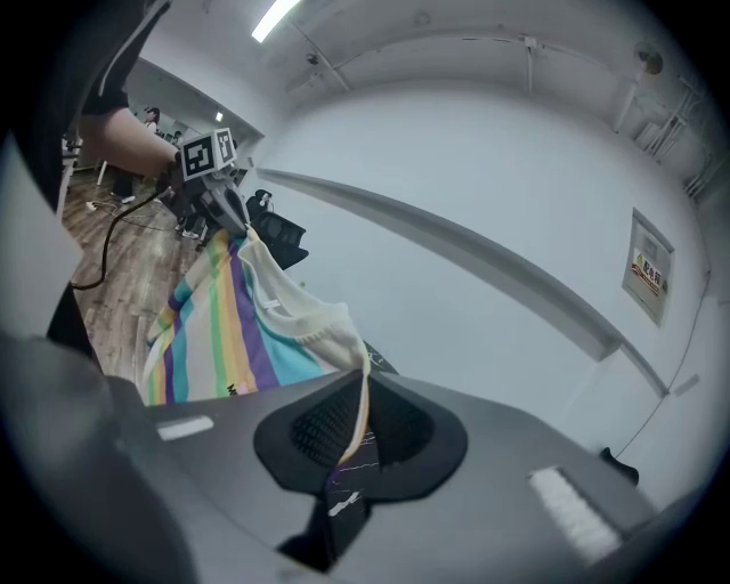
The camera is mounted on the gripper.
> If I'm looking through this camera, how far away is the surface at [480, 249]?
868 mm
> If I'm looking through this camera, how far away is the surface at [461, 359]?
838 mm
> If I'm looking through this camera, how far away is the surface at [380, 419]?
90 mm
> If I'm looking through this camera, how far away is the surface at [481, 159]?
785 mm
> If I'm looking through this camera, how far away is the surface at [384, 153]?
1140 mm
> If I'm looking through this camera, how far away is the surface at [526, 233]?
646 mm
